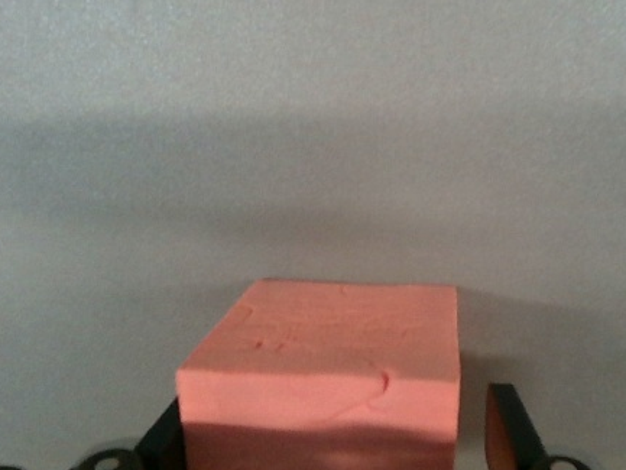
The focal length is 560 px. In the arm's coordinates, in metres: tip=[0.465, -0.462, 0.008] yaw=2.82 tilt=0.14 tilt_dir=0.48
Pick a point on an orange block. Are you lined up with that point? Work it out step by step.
Orange block: pixel (326, 423)
Going straight down, the gripper lands at: (352, 423)
Offset right in the image ≈ 0.001 m
Offset up in the image ≈ 0.022 m
Image right, in the arm's axes = (cos(yaw), sin(yaw)) = (cos(2.82), sin(2.82)) = (-0.949, 0.316)
Image up, in the arm's axes = (-sin(yaw), cos(yaw)) = (-0.316, -0.949)
Move = offset right * image right + offset up * image up = 0.001 * (-0.949, 0.316) + 0.022 * (-0.316, -0.949) = (-0.008, -0.021) m
New position = tip + move = (0.465, -0.462) + (-0.008, -0.021) = (0.457, -0.483) m
Length of the move = sqrt((-0.008)^2 + (-0.021)^2) = 0.022 m
Lined up (within 0.02 m)? 0.022 >= 0.02, so no
